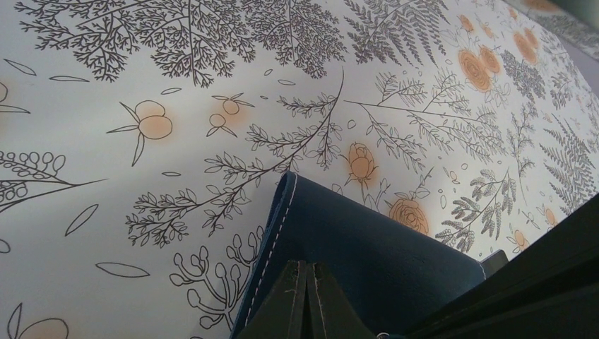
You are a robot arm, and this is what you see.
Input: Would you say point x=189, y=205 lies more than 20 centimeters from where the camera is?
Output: Nope
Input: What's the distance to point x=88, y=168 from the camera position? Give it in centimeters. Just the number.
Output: 9.2
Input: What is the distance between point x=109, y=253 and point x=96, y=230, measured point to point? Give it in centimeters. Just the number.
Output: 0.8
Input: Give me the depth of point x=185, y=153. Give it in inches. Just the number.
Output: 4.3
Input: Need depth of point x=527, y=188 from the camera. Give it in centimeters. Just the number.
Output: 23.0
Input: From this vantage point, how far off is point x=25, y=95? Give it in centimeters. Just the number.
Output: 9.0
